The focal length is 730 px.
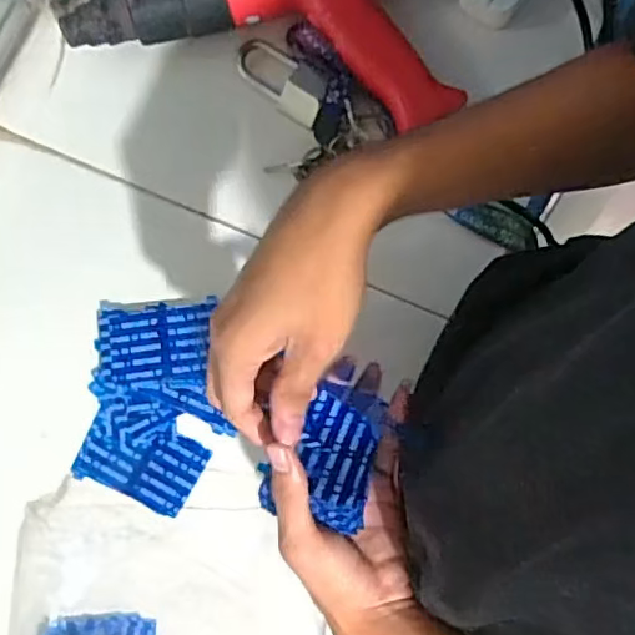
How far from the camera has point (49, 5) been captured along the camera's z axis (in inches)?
24.04

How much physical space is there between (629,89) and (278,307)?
8.22 inches

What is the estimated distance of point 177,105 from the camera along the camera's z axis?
58.4 cm

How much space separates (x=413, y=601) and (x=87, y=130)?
16.70 inches

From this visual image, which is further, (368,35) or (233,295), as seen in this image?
(368,35)

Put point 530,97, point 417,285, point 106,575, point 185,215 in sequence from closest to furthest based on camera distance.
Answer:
point 530,97, point 106,575, point 185,215, point 417,285

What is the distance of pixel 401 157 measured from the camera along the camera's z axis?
34.5 cm

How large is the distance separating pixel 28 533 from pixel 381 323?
33.8 cm

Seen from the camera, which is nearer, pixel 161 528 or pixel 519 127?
pixel 519 127

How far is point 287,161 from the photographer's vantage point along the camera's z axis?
0.57m

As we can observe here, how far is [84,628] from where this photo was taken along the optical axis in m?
0.49

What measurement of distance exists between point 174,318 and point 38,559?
19.4 cm

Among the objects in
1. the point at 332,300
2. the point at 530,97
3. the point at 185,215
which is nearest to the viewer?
the point at 332,300

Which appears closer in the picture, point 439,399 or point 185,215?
point 439,399

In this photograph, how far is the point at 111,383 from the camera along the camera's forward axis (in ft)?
1.75

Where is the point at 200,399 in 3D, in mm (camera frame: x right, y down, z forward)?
(-85, 60, 530)

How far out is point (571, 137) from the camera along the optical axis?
379 mm

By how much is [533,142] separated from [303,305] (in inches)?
5.81

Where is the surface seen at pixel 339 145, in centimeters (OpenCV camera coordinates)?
(1.7, -12.9, 55.9)

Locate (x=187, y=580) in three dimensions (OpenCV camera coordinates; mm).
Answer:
(-92, 187, 506)

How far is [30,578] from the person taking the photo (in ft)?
1.65

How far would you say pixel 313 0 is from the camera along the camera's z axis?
0.55 m

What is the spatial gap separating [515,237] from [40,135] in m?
0.37
